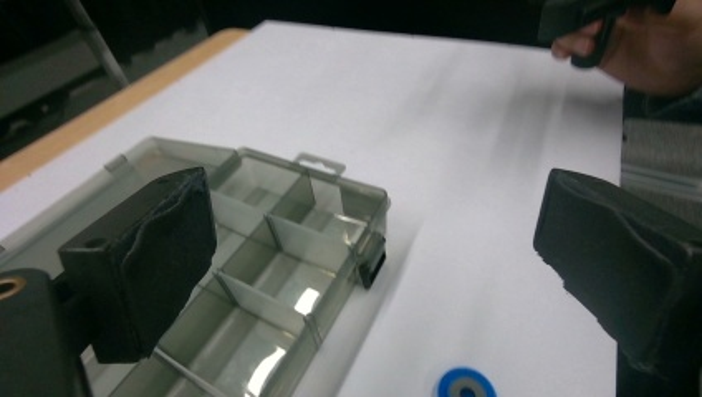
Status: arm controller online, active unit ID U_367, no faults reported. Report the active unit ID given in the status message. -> U_367
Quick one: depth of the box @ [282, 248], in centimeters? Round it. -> About 26 cm.
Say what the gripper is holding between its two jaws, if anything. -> Nothing
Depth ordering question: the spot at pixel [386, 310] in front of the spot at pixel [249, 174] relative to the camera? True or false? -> True.
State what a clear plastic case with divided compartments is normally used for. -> Sorting and storing small items
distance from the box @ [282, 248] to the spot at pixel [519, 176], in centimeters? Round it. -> About 20 cm.
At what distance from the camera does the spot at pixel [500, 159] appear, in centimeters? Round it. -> About 31 cm.
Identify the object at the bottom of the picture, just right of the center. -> It is a round blue object with a grey center.
